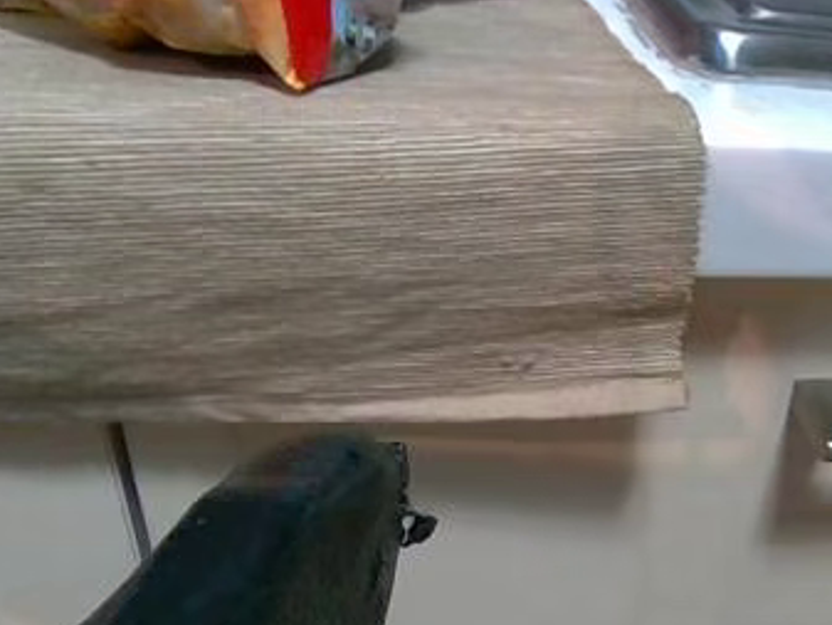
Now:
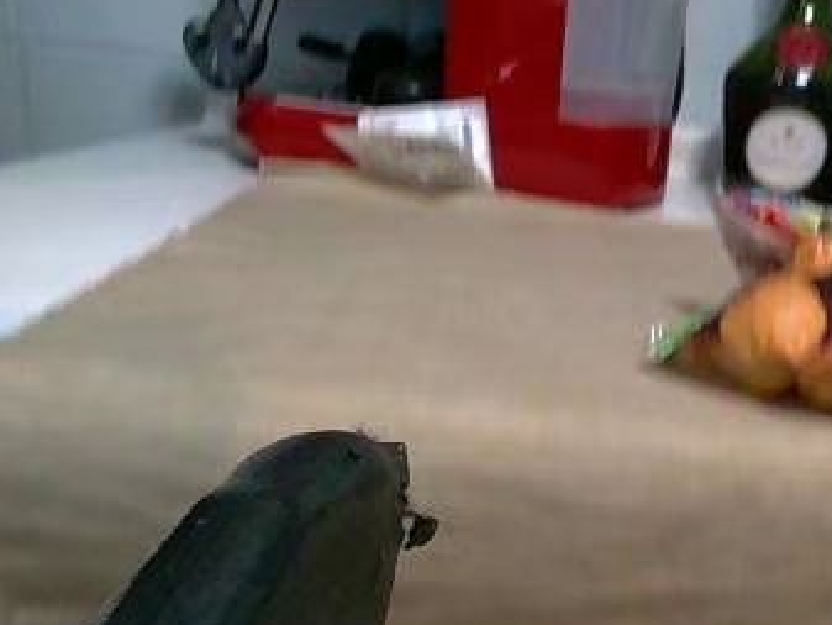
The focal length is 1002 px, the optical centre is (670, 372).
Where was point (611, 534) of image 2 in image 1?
out of view
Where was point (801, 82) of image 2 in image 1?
out of view
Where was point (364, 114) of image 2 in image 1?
out of view
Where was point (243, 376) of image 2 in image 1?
out of view
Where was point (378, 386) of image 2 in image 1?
out of view
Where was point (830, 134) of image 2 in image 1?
out of view
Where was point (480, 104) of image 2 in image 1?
out of view
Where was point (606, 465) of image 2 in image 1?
out of view
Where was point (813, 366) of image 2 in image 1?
out of view
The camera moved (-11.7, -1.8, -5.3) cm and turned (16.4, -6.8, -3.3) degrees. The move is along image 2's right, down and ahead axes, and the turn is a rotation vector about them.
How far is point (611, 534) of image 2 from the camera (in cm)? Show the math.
Match in image 1: out of view, so can't triangulate
Estimated depth ≈ 25.9 cm
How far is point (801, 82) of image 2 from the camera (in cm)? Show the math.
Match in image 1: out of view, so can't triangulate
Estimated depth ≈ 67.1 cm
